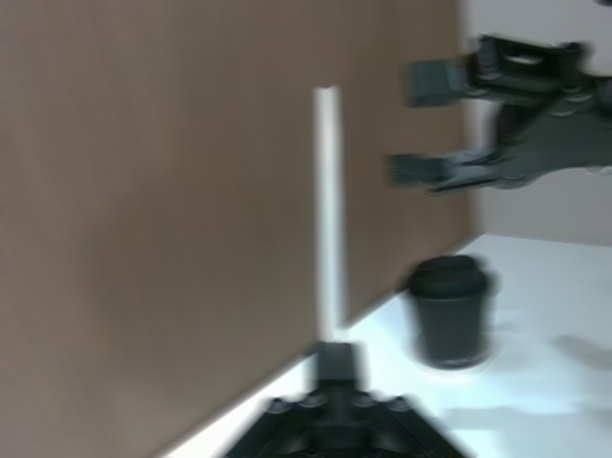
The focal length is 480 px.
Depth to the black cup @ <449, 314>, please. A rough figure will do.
43 cm from the camera.
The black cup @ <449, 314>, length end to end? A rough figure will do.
Probably 11 cm.
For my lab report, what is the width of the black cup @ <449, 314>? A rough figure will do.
Maybe 7 cm.
